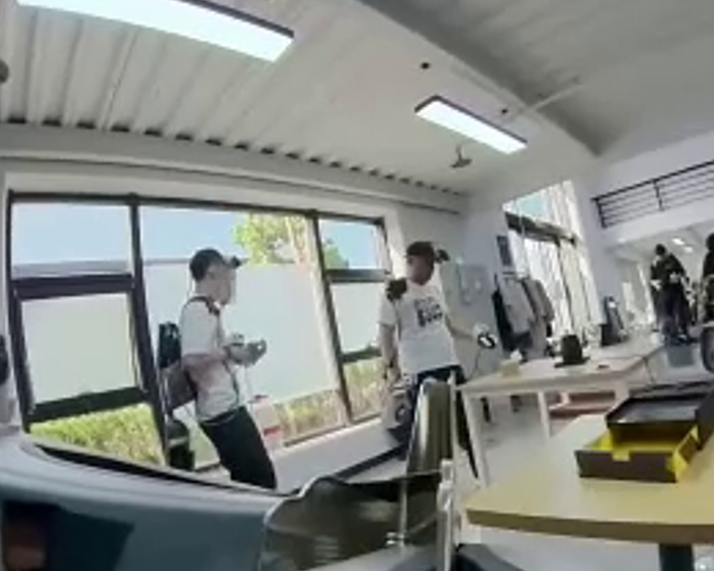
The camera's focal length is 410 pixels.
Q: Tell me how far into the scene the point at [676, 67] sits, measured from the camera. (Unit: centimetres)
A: Approximately 891.0 centimetres
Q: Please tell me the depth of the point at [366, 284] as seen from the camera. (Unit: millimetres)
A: Approximately 15562 millimetres
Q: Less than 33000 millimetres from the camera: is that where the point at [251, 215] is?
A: Yes
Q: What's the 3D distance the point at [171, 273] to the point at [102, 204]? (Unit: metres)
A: Approximately 2.601 metres
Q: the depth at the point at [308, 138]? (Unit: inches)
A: Approximately 480.9 inches
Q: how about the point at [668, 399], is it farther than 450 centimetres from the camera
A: No
